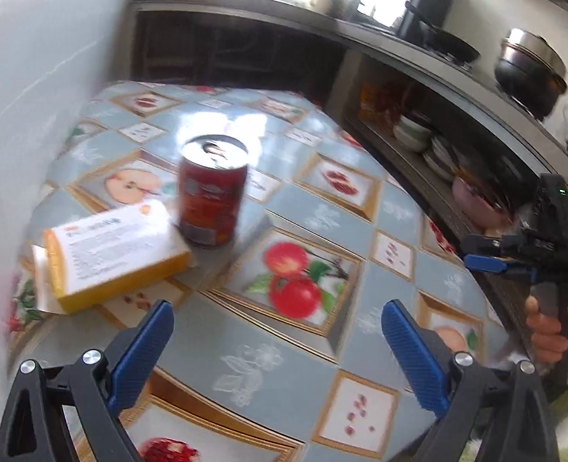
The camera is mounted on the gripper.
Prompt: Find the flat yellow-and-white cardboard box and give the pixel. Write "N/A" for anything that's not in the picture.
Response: (x=117, y=254)

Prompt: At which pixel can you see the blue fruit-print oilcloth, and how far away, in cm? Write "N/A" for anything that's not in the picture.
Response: (x=317, y=218), 32 cm

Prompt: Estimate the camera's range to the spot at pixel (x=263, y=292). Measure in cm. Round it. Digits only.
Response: 23

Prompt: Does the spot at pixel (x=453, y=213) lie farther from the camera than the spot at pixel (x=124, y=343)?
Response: yes

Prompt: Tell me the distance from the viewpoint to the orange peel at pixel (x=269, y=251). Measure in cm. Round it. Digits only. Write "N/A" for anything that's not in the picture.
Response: N/A

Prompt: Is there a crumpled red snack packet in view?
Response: no

